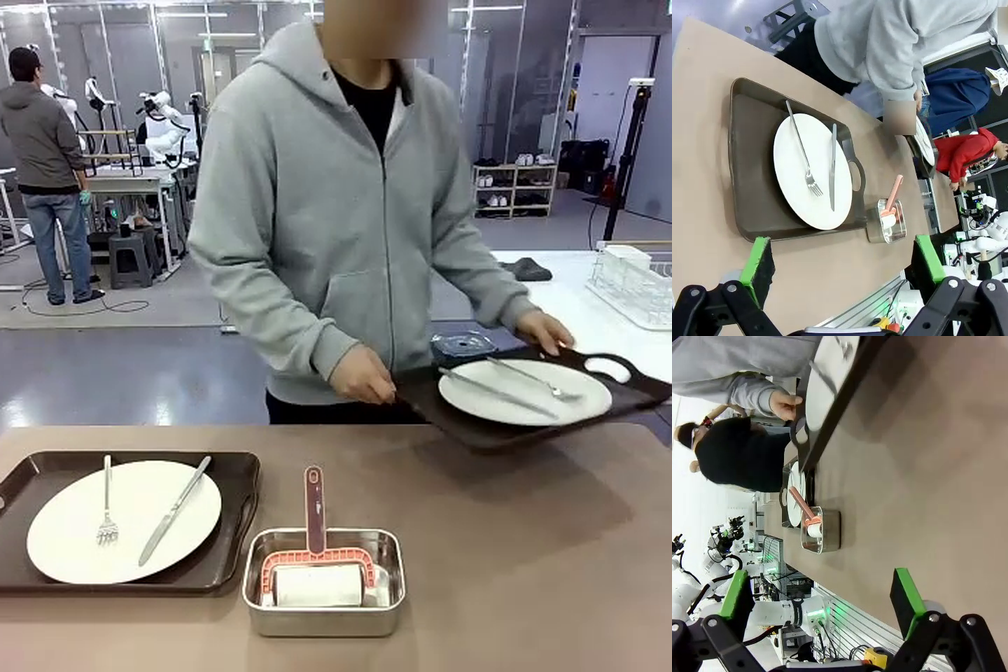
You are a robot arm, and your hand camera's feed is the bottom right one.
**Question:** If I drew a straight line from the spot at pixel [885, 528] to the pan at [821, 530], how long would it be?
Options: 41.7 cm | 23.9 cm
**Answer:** 23.9 cm

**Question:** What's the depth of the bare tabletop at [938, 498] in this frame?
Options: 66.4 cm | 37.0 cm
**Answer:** 37.0 cm

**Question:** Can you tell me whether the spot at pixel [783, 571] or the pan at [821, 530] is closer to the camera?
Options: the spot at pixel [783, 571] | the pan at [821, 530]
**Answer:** the pan at [821, 530]

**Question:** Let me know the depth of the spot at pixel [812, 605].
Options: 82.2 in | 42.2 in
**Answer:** 42.2 in

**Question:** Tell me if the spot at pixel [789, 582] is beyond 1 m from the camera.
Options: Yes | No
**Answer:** Yes

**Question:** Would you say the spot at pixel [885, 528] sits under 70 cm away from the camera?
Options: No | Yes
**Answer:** Yes

